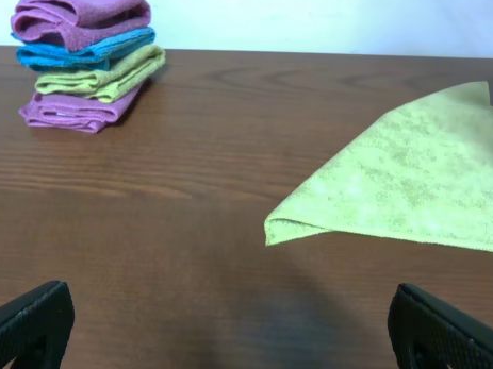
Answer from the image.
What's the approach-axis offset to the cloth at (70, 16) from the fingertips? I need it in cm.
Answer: About 32.9 centimeters
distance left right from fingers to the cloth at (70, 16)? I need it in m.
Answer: 0.167 meters to the left
